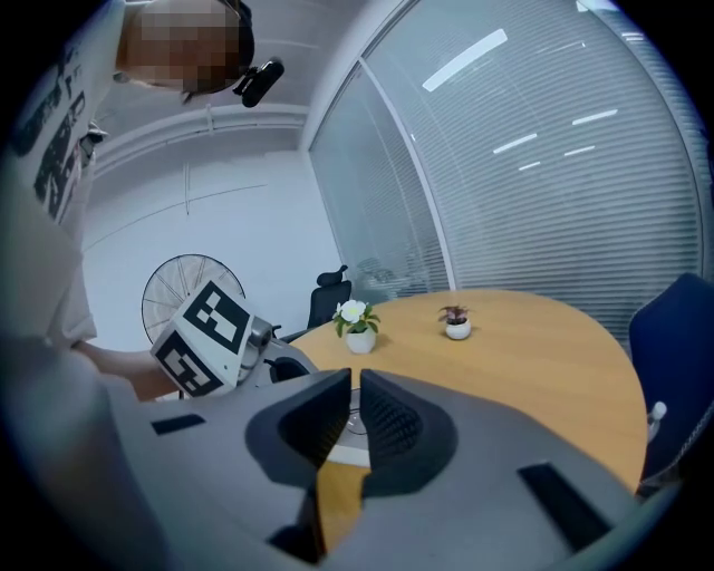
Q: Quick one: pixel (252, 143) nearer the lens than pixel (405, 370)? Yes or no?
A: no
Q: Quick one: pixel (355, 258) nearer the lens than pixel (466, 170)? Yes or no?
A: no
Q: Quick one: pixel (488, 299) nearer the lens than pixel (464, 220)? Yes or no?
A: yes
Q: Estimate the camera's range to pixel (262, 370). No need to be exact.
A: approx. 15 cm
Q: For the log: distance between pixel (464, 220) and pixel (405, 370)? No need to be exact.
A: approx. 68 cm
